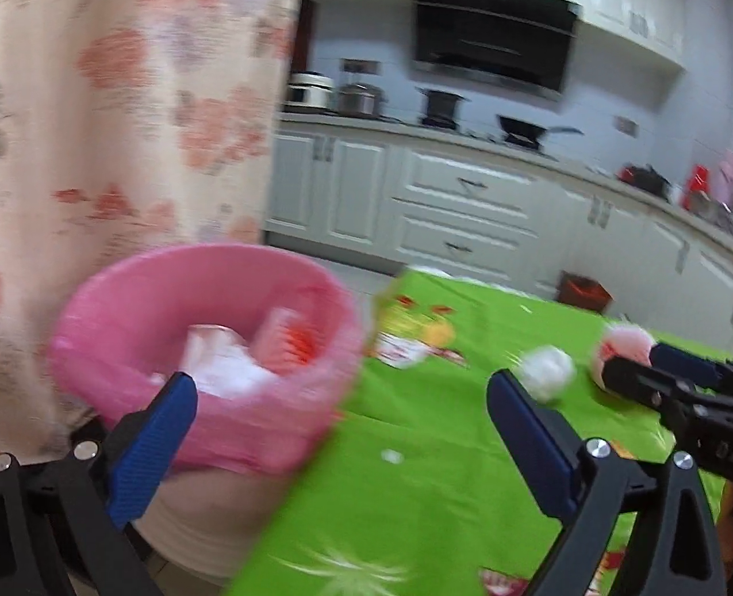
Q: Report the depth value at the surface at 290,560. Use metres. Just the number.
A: 0.164
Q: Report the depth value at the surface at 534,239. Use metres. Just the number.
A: 1.572
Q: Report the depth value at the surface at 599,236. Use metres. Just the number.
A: 1.454
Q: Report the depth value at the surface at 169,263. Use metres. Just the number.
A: 0.322
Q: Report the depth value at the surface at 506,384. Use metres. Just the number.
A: 0.103
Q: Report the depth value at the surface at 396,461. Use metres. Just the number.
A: 0.239
